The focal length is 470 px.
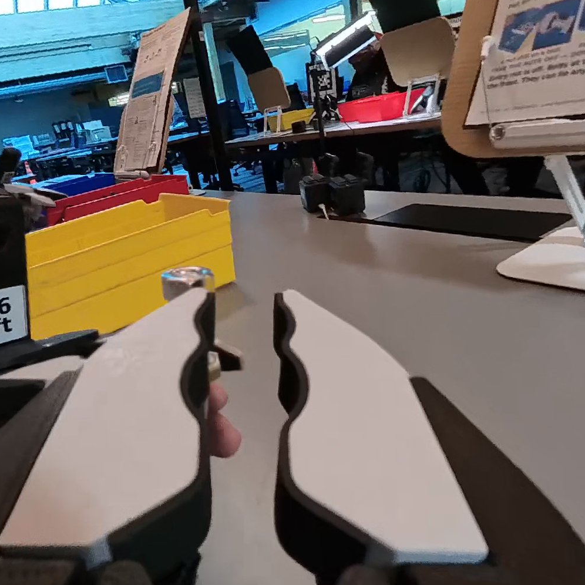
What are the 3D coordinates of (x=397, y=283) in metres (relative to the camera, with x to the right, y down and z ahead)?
(0.110, -0.006, 0.526)

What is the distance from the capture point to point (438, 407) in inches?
3.58

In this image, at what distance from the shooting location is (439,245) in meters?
0.617

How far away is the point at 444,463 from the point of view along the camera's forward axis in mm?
78

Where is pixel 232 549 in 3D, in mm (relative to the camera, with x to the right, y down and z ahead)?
(-32, 136, 236)

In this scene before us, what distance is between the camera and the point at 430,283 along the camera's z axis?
51.2 centimetres

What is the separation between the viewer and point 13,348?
9.19 inches

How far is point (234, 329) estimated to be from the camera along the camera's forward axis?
486 millimetres

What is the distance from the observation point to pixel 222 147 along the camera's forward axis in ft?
6.020

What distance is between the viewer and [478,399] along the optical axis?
1.066ft

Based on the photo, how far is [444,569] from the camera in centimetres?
6.3

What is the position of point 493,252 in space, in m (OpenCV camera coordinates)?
(0.225, -0.041, 0.568)
